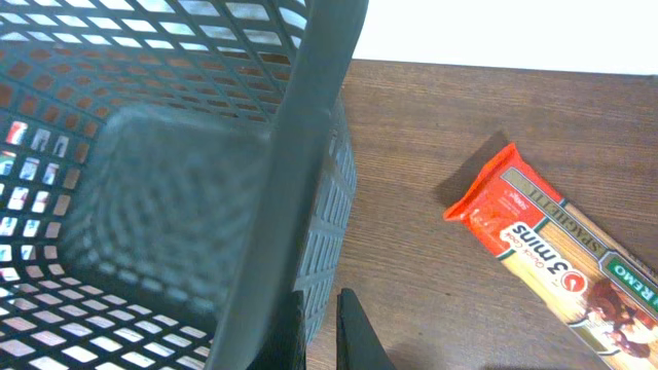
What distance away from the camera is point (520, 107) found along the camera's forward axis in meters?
0.352

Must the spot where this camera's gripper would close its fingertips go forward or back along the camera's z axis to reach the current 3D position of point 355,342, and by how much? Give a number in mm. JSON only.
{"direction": "back", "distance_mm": 30}

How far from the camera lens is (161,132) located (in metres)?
0.425

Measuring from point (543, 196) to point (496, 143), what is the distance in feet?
0.247

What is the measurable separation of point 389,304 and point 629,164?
26.9 cm

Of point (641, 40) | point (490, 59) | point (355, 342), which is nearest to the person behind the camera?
point (355, 342)

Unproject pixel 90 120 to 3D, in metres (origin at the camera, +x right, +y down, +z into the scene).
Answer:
(-0.304, -0.082, 0.428)

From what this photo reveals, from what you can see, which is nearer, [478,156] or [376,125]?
[478,156]

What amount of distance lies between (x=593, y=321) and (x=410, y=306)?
150 mm

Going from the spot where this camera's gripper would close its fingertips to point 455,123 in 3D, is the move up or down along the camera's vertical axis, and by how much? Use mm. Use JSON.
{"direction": "up", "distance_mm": 101}

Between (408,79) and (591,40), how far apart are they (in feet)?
0.559

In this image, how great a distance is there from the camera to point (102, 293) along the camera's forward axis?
0.376 meters

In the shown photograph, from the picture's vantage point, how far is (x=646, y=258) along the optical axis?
0.298 m

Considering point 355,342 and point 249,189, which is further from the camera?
point 249,189

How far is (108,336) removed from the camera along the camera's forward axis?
10.99 inches

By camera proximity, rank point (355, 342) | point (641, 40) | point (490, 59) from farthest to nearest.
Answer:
point (490, 59) → point (641, 40) → point (355, 342)

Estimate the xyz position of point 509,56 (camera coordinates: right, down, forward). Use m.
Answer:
(0.192, -0.134, 0.346)

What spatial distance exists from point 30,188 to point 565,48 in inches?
23.43

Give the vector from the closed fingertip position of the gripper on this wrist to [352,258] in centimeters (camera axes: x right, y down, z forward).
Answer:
(2.8, 4.6, 26.7)

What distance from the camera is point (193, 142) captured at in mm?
409

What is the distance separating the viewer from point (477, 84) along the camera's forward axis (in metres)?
0.368

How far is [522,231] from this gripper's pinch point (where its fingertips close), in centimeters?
26.6

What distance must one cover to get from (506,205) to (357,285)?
167 mm

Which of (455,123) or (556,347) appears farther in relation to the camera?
(455,123)

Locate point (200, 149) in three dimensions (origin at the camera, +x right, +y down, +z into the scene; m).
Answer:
(-0.151, -0.042, 0.403)

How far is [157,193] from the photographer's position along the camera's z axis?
40.5 cm

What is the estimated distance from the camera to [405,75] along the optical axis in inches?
15.43
